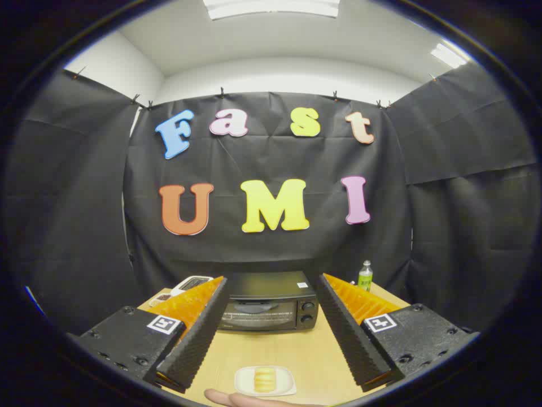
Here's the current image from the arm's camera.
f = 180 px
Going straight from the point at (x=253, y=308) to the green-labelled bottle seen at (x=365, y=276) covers 47.3 cm.
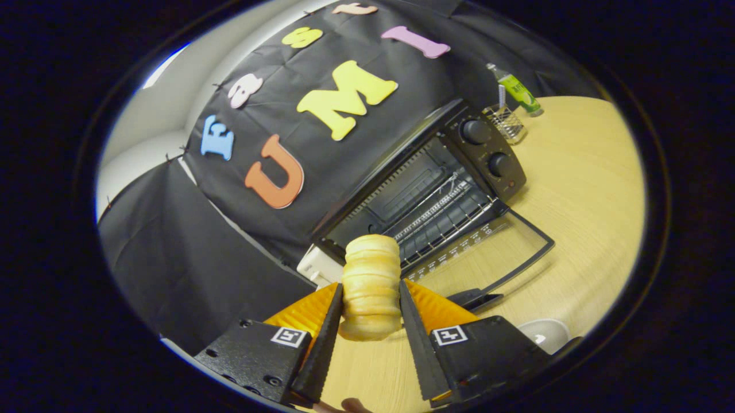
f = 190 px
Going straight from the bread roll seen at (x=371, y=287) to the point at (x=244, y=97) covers 116.6 cm.
